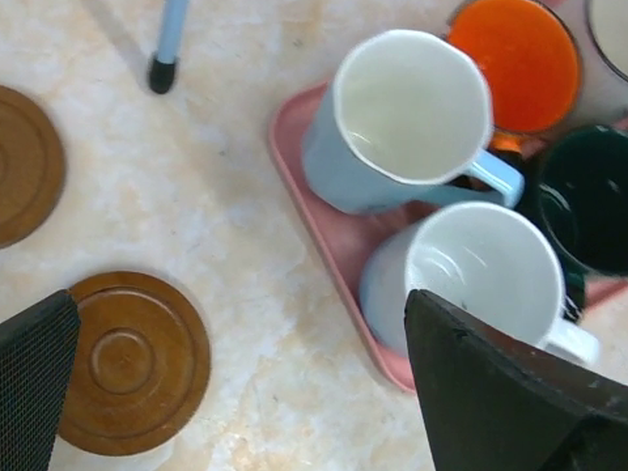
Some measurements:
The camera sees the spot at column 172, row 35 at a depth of 336 mm.
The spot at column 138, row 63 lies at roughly 376 mm from the camera.
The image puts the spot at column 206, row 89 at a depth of 384 mm.
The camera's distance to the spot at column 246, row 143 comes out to 384 mm.
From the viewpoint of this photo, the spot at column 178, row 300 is 347 mm away.
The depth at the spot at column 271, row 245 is 375 mm.
